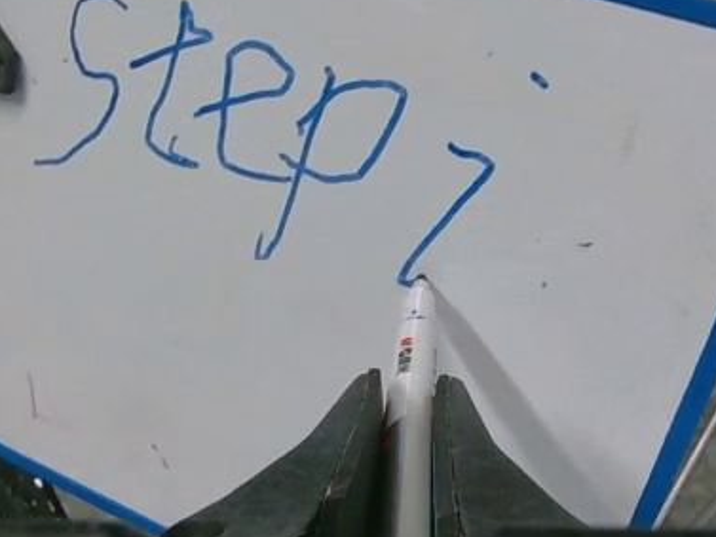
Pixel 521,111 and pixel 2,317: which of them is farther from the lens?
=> Pixel 2,317
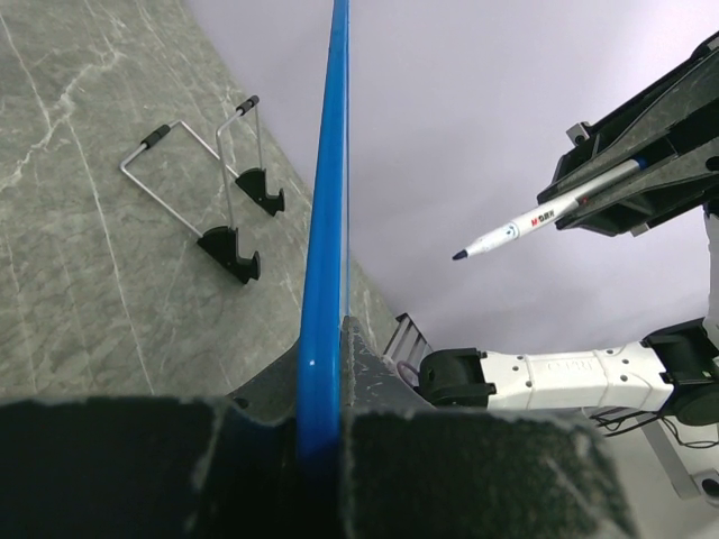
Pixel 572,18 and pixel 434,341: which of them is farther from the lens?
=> Pixel 434,341
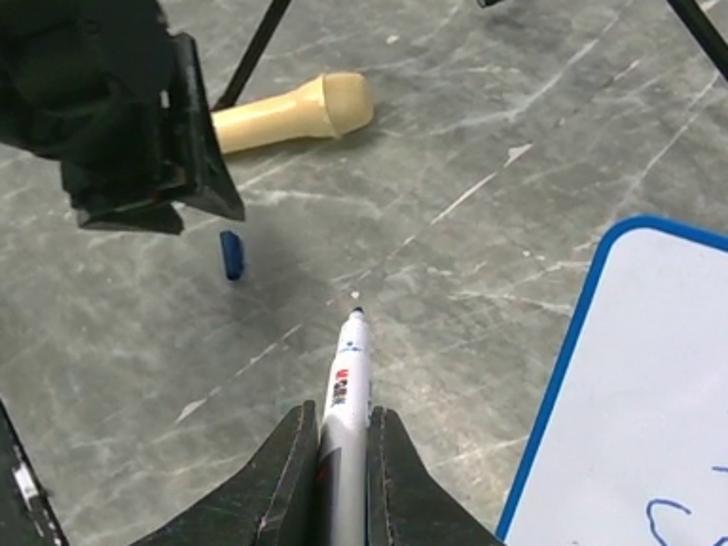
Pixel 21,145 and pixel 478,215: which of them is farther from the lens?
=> Pixel 478,215
